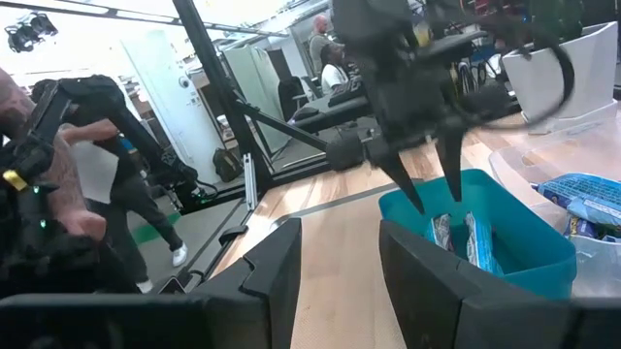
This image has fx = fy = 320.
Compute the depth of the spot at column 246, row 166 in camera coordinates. Maybe 77 centimetres.
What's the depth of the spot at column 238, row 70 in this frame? I'd say 353 centimetres.
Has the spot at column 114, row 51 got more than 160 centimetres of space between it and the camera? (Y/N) Y.
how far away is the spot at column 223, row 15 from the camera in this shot The camera is 370 centimetres from the spot at column 223, row 15.
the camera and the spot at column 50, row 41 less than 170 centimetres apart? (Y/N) N.
